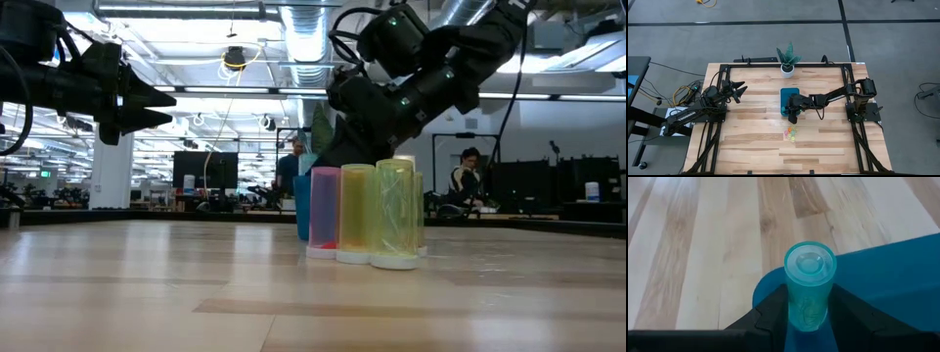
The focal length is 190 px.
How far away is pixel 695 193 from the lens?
0.948 ft

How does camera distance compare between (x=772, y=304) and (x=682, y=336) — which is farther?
(x=772, y=304)

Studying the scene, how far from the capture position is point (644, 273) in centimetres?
22.8

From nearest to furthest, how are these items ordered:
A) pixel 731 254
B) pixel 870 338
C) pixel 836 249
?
pixel 870 338, pixel 836 249, pixel 731 254

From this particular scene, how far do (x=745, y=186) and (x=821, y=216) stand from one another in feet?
0.415

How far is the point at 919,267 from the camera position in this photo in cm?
15.2

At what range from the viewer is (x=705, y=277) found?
0.680 ft

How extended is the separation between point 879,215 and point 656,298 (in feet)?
0.818

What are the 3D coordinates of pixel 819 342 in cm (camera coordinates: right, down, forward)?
(2.7, 5.8, 14.7)

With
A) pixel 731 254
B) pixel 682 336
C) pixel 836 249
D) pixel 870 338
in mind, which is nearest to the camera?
pixel 682 336

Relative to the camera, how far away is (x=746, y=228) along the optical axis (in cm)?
23.0

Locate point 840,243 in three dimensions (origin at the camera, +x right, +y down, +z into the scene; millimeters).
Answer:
(56, -21, 193)

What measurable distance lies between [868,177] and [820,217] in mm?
86

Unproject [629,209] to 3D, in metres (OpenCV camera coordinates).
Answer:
(-0.239, -0.084, 0.302)

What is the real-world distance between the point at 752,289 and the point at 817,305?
0.331 ft

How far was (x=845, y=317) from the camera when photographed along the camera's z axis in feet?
0.261

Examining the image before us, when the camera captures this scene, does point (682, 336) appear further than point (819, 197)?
No

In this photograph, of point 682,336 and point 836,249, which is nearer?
point 682,336

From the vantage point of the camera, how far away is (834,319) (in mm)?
93

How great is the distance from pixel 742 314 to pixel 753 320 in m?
0.117

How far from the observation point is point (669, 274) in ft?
0.721

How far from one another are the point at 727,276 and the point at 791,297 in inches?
4.69

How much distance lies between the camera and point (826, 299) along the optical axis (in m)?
0.099
